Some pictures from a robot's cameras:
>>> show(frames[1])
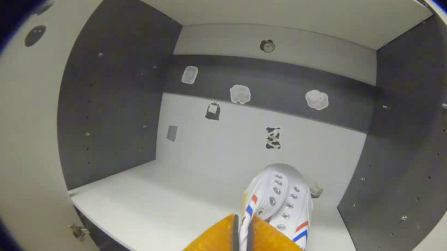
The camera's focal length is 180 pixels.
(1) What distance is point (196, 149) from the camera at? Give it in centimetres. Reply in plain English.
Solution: Approximately 42.8 cm.
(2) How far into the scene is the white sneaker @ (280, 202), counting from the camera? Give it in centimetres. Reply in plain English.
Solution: Close to 14.1 cm.
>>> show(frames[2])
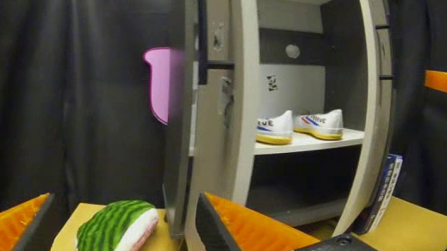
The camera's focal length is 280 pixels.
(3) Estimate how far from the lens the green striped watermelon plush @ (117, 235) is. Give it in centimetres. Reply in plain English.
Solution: It's 47.9 cm away.
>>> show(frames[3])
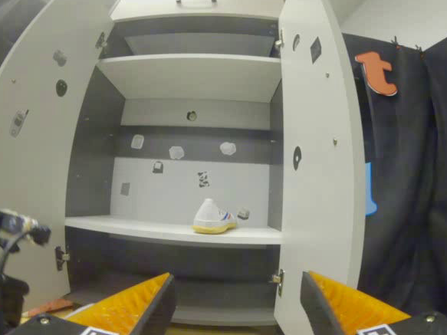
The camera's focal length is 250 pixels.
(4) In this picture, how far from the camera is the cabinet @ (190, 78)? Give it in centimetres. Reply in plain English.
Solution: The cabinet @ (190, 78) sits about 65.7 cm away.
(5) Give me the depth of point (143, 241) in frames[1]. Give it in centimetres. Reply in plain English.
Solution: 16.2 cm or so.
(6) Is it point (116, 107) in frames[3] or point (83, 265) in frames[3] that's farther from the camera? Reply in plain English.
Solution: I think point (116, 107) in frames[3].
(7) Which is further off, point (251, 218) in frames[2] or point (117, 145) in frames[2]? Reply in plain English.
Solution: Farther: point (117, 145) in frames[2]
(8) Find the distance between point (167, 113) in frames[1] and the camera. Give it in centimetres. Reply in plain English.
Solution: It's 44.6 cm away.
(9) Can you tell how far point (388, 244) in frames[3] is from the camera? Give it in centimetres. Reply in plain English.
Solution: 79.0 cm or so.
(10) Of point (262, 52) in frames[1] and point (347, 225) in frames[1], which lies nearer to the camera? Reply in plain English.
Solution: Point (347, 225) in frames[1] is closer to the camera.
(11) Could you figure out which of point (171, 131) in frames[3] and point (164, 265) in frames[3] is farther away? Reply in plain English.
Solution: The farther one is point (171, 131) in frames[3].
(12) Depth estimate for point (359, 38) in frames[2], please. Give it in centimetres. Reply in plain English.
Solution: That's 63.4 cm.
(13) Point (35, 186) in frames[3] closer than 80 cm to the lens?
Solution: yep
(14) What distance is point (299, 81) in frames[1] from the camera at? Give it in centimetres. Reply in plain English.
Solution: Point (299, 81) in frames[1] sits about 33.5 cm away.
